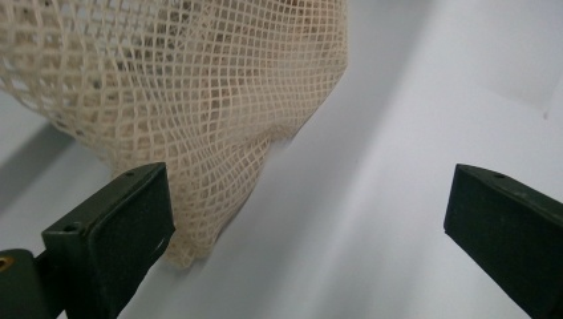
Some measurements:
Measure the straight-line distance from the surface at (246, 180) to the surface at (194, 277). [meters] approx. 0.063 m
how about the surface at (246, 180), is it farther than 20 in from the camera no
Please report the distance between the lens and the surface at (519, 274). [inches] approx. 2.7 in
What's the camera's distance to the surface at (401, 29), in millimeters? approx. 249 mm
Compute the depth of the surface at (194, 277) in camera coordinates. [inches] approx. 6.3 in
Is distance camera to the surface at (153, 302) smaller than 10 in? yes
